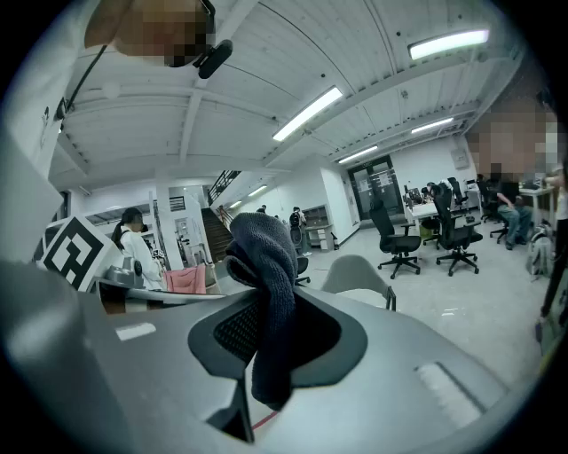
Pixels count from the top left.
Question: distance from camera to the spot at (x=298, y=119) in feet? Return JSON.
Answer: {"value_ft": 4.8}

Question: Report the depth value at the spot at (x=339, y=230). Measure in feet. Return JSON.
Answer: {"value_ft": 11.6}

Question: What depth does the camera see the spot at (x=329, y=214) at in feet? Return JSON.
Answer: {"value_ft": 11.3}

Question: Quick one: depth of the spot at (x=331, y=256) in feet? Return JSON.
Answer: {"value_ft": 9.5}

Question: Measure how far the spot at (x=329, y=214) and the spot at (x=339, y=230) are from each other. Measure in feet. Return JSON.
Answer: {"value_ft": 1.8}

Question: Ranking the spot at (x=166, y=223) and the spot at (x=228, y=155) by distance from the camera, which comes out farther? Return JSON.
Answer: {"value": "spot at (x=228, y=155)"}

